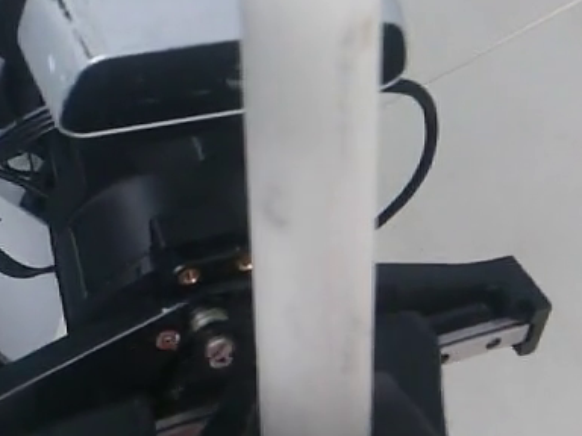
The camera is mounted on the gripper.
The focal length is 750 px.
(1) What's the distance from my viewpoint to the point at (165, 159) in centimeters? Round it.
Solution: About 18 cm.
(2) What's the range from the camera to the point at (108, 432) in centimeters? Round it.
Solution: About 15 cm.
(3) From this vantage point, how far off is the point at (467, 121) in centimeters? Round it.
Solution: About 63 cm.
(4) How far away does the point at (76, 185) sit from the point where this was shot in centimeters? Round it.
Solution: About 19 cm.
